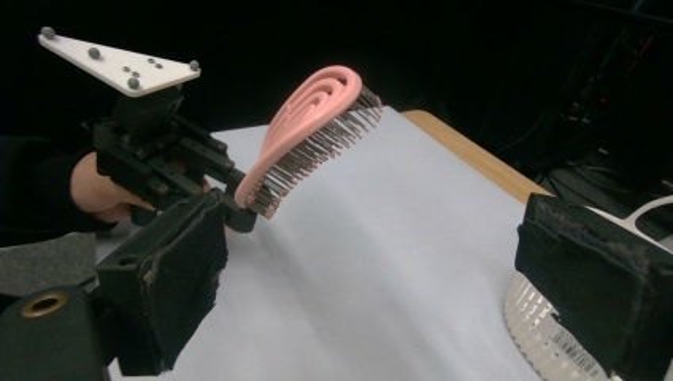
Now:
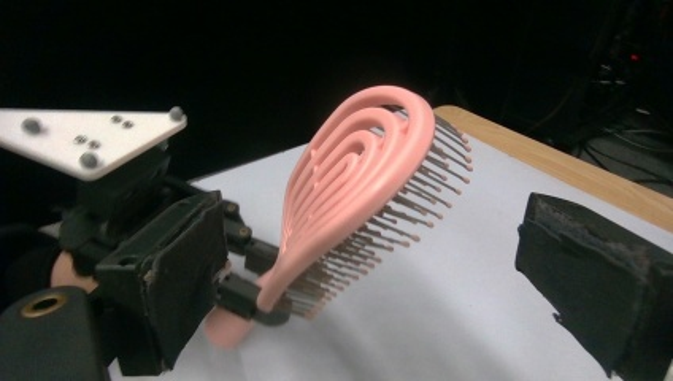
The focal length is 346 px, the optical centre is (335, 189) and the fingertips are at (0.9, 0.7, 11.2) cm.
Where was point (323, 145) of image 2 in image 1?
[295, 101]
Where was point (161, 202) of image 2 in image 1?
[168, 131]
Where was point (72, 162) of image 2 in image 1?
[121, 83]
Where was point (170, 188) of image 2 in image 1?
[177, 123]
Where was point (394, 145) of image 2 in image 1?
[334, 98]
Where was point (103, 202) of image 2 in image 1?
[134, 116]
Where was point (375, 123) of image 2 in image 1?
[330, 88]
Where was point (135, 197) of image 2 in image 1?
[153, 121]
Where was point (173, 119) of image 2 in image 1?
[191, 69]
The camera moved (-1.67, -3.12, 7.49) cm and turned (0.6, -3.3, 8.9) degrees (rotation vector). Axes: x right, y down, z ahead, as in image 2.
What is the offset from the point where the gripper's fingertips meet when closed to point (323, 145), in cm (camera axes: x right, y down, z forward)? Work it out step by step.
Same point in image 1: (295, 101)
Lens distortion: small
With the camera's turn undone = (295, 101) rotated by (-0.6, 3.3, -8.9) degrees = (302, 111)
Disparity in y = 111 - 145 = -34 px
Pixels from centre = 111 - 189 = -78 px
Depth = (focal length * move down - pixels from centre * move ahead) / disparity = (346 * (-3.12) - (-78) * 7.49) / (-34) = (-1079.52 - (-584.22)) / (-34) = -495.3 / (-34) = 14.6 cm
Right of the camera = (x - centre x) * depth / focal length = (323 - 335) * 14.6 / 346 = -0.5 cm
Down from the camera = (y - centre y) * depth / focal length = (145 - 189) * 14.6 / 346 = -1.9 cm
Offset = (right, down, depth) - fingertips = (-0.5, -1.9, 14.6) - (0.9, 0.7, 11.2) = (-1.4, -2.6, 3.4) cm
If I closed now, would that point be between the fingertips? no
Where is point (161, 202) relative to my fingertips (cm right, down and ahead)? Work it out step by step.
Same point in image 1: (168, 131)
Lens distortion: small
With the camera's turn undone = (168, 131) rotated by (-0.6, 3.3, -8.9) degrees = (186, 160)
Disparity in y = 160 - 202 = -42 px
Pixels from centre = 160 - 189 = -29 px
Depth = (focal length * move down - pixels from centre * move ahead) / disparity = (346 * (-3.12) - (-29) * 7.49) / (-42) = (-1079.52 - (-217.21)) / (-42) = -862.31 / (-42) = 20.5 cm
Right of the camera = (x - centre x) * depth / focal length = (161 - 335) * 20.5 / 346 = -10.3 cm
Down from the camera = (y - centre y) * depth / focal length = (202 - 189) * 20.5 / 346 = 0.8 cm
Offset = (right, down, depth) - fingertips = (-10.3, 0.8, 20.5) - (0.9, 0.7, 11.2) = (-11.2, 0.1, 9.3) cm
If I closed now, would that point be between the fingertips? no
